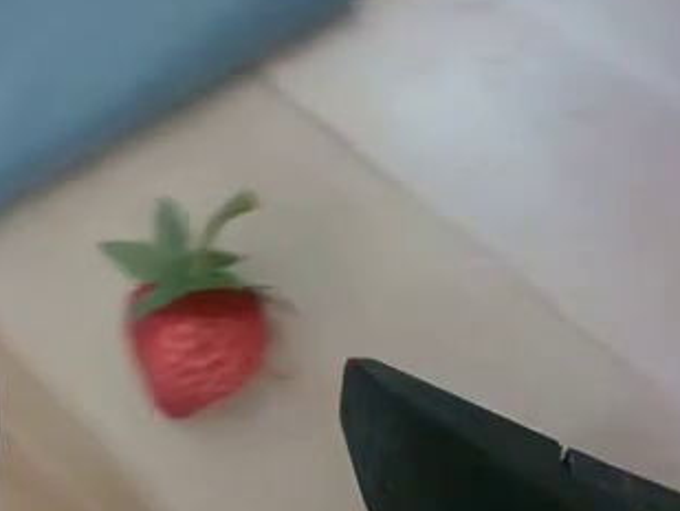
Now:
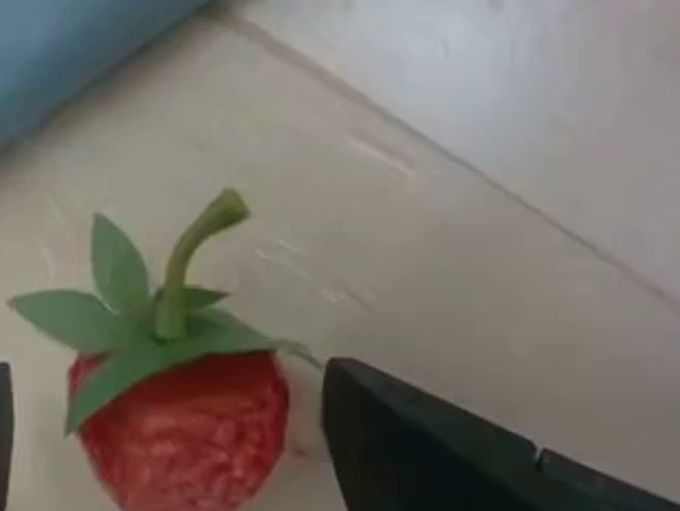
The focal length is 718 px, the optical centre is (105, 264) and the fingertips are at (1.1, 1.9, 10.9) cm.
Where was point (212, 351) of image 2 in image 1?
[223, 287]
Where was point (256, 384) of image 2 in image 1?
[246, 312]
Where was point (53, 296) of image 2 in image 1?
[128, 242]
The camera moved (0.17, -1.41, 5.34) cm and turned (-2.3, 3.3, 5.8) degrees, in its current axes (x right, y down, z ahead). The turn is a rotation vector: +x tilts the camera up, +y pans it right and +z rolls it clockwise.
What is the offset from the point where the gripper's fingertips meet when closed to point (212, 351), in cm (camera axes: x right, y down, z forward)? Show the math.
Same point in image 1: (223, 287)
Lens distortion: small
Corrected for the turn = (223, 287) rotated by (2.3, -3.3, -5.8) degrees = (181, 248)
Disparity in y = 248 - 351 = -103 px
Pixels from centre = 248 - 264 = -16 px
Depth = (focal length * move down - pixels from centre * move ahead) / disparity = (718 * (-1.41) - (-16) * 5.34) / (-103) = (-1012.38 - (-85.44)) / (-103) = -926.94 / (-103) = 9.0 cm
Right of the camera = (x - centre x) * depth / focal length = (212 - 105) * 9.0 / 718 = 1.3 cm
Down from the camera = (y - centre y) * depth / focal length = (351 - 264) * 9.0 / 718 = 1.1 cm
Offset = (right, down, depth) - fingertips = (1.3, 1.1, 9.0) - (1.1, 1.9, 10.9) = (0.2, -0.8, -1.9) cm
If I closed now, would that point be between the fingertips? maybe
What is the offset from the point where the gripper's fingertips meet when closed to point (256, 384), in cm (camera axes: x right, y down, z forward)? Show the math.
Same point in image 1: (246, 312)
Lens distortion: small
Corrected for the turn = (246, 312) rotated by (2.3, -3.3, -5.8) degrees = (206, 271)
Disparity in y = 271 - 384 = -113 px
Pixels from centre = 271 - 264 = 7 px
Depth = (focal length * move down - pixels from centre * move ahead) / disparity = (718 * (-1.41) - 7 * 5.34) / (-113) = (-1012.38 - 37.38) / (-113) = -1049.76 / (-113) = 9.3 cm
Right of the camera = (x - centre x) * depth / focal length = (256 - 105) * 9.3 / 718 = 2.0 cm
Down from the camera = (y - centre y) * depth / focal length = (384 - 264) * 9.3 / 718 = 1.6 cm
Offset = (right, down, depth) - fingertips = (2.0, 1.6, 9.3) - (1.1, 1.9, 10.9) = (0.9, -0.3, -1.6) cm
If I closed now, would that point be between the fingertips? yes
